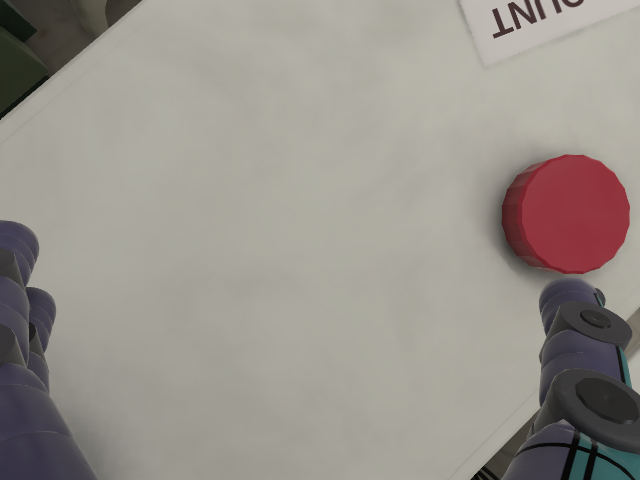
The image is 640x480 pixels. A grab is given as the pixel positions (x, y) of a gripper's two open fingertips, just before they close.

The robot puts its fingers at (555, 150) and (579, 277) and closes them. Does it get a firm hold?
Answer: Yes

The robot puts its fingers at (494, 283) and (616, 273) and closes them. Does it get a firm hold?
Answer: No

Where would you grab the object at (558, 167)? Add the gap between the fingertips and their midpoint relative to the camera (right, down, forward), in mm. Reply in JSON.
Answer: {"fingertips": [[552, 150], [564, 279]], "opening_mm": 90, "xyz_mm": [166, -17, 295]}

